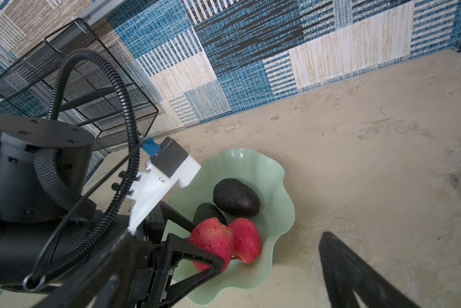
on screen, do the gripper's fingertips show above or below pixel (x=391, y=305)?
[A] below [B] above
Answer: B
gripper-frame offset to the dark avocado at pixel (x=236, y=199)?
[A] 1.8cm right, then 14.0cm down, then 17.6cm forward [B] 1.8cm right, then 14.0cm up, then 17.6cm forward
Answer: A
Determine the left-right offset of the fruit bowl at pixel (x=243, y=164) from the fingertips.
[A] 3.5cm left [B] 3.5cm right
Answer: B
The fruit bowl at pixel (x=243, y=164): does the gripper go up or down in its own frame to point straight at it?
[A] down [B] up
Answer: A
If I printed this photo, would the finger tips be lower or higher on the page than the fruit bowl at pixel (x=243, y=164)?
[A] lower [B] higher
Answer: A
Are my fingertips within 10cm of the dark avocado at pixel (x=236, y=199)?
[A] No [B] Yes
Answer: A
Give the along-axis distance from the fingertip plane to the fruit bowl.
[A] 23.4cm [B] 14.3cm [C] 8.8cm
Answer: A
